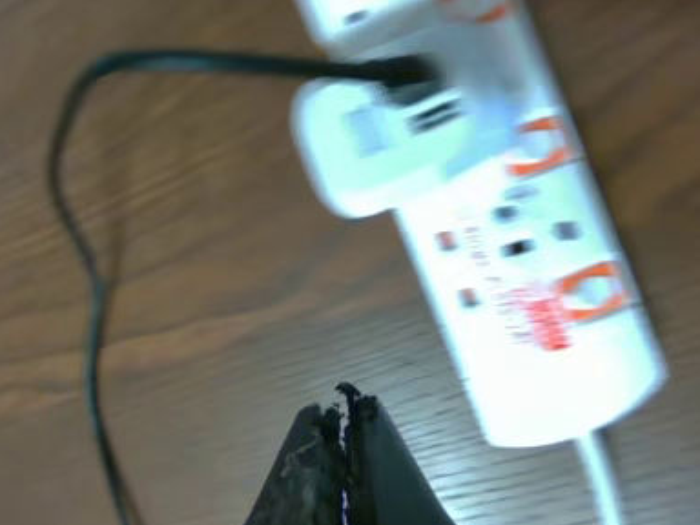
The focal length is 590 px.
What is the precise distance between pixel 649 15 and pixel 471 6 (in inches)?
2.56

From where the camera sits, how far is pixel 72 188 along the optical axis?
11.37 inches

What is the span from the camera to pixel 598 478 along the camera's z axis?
0.787 feet

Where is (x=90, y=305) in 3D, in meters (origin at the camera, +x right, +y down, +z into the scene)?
(-0.133, 0.022, 0.298)

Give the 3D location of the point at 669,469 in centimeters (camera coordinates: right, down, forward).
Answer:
(12.2, 7.9, 23.5)

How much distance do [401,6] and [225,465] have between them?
222 mm

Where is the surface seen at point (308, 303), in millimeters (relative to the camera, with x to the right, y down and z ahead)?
(-19, 18, 265)

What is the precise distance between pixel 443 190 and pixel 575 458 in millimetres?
122

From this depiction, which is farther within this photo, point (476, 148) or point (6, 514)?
point (6, 514)

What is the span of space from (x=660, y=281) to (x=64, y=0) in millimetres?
290

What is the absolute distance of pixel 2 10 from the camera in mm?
283

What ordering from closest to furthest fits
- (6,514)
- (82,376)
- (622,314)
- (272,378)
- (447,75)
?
(447,75)
(622,314)
(272,378)
(82,376)
(6,514)

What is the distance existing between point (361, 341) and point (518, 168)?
10.1cm

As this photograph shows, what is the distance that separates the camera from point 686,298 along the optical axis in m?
0.223

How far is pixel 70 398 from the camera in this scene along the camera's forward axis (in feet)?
1.020

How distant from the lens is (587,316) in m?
0.211

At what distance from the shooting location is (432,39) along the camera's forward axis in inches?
7.06

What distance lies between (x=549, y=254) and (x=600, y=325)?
0.030 m

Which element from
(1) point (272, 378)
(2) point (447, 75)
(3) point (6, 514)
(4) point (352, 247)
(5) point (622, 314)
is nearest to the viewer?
(2) point (447, 75)

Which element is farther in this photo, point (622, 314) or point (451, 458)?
point (451, 458)

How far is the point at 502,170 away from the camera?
0.683ft

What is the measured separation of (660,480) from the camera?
0.237 meters

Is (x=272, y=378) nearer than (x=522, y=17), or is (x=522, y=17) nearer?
(x=522, y=17)
